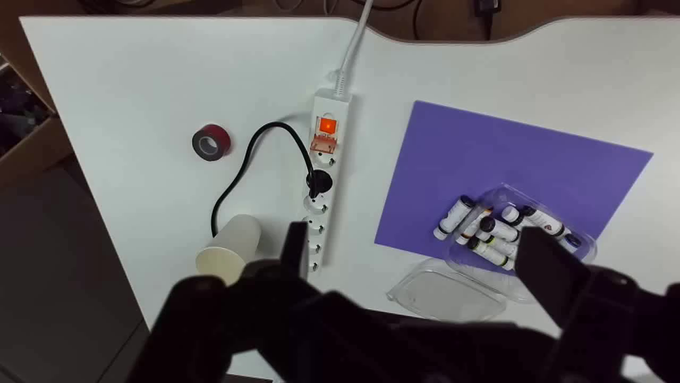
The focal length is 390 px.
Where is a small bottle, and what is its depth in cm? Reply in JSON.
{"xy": [459, 211], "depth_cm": 58.7}
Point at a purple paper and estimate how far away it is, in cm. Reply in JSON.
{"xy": [470, 150], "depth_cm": 55.8}
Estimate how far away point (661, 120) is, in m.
0.50
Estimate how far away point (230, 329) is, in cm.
11.1
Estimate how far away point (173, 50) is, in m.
0.54
